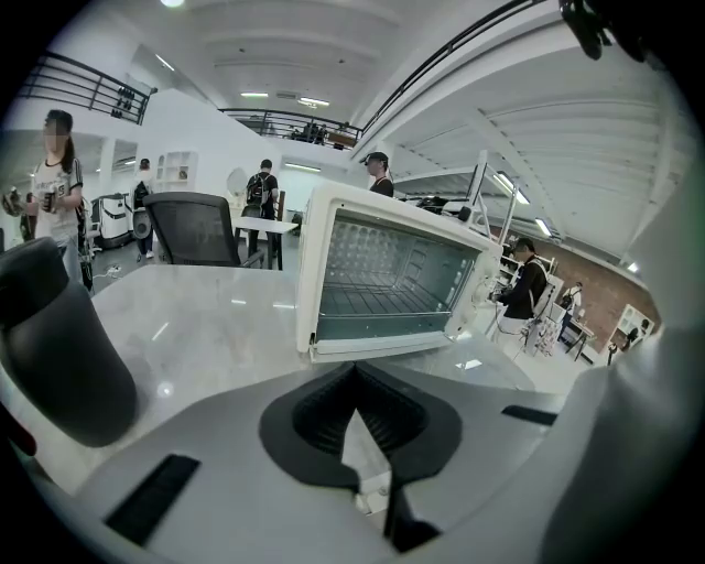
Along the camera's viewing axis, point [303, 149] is 147.5 in out.
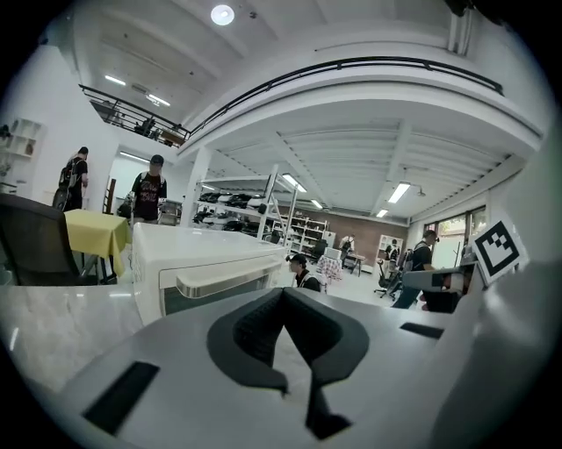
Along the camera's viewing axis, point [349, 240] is 190.5 in out.
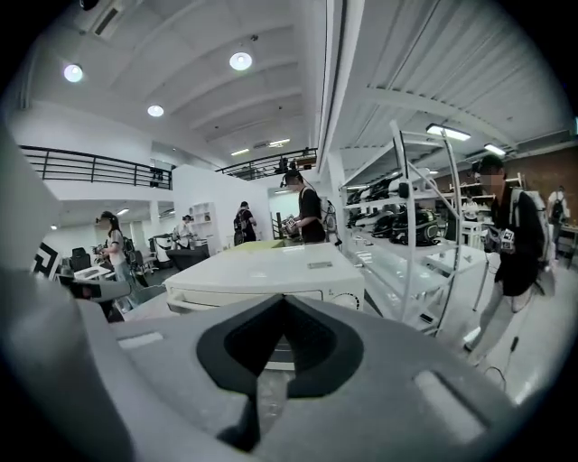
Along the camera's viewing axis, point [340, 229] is 106.2 in out.
